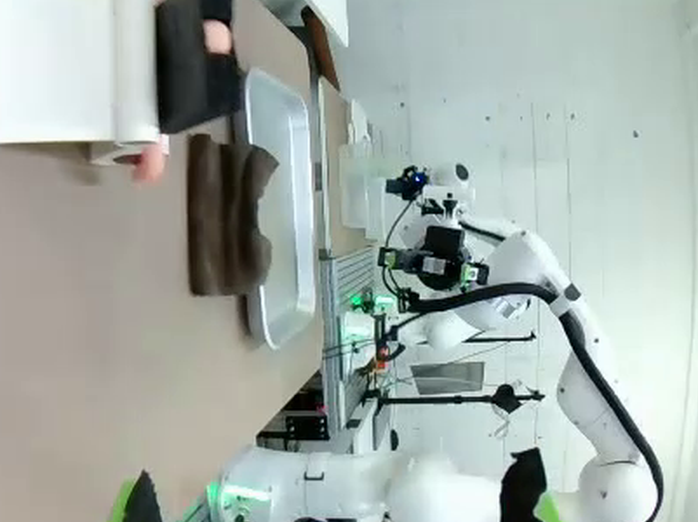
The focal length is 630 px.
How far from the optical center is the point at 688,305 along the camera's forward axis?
361.5 centimetres

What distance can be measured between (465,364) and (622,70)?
2113 millimetres

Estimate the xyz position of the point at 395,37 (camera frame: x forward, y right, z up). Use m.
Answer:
(3.804, 0.315, 1.400)

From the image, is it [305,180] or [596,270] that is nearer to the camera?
[305,180]

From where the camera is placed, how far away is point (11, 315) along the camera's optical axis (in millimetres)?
346

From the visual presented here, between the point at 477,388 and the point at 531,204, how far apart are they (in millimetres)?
1386

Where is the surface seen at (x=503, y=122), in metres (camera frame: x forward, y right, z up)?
(3.746, 0.958, 0.844)

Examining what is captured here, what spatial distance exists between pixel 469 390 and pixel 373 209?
37.69 inches

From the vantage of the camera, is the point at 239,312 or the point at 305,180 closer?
the point at 239,312

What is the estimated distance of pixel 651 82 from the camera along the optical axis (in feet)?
11.535

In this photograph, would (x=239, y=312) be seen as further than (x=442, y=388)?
No

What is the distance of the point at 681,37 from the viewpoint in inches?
135.18

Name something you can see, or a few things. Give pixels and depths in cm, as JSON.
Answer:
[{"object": "cloth", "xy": [227, 213], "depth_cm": 66.9}]

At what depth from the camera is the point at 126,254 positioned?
491mm

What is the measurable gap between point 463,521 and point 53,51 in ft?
2.726

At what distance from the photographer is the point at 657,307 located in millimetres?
3673

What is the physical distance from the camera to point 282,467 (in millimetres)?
1011

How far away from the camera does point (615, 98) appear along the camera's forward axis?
11.753ft
